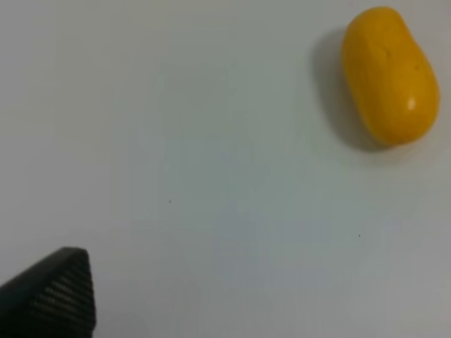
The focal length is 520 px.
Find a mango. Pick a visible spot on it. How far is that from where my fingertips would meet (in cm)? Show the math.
Where the fingertips would meet: at (295, 281), depth ≈ 12.4 cm
Mango: at (391, 81), depth ≈ 35.8 cm
Forward = object depth - fingertip depth = 35.8 - 12.4 = 23.4 cm
Right of the fingertips ≈ 7.3 cm
Down from the fingertips ≈ -8.0 cm
Distance = √(forward² + right² + down²) = √(23.4² + 7.3² + (-8.0)²) = 25.8 cm
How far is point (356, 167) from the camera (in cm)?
38.7
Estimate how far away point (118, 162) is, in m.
0.38
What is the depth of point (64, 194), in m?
0.37
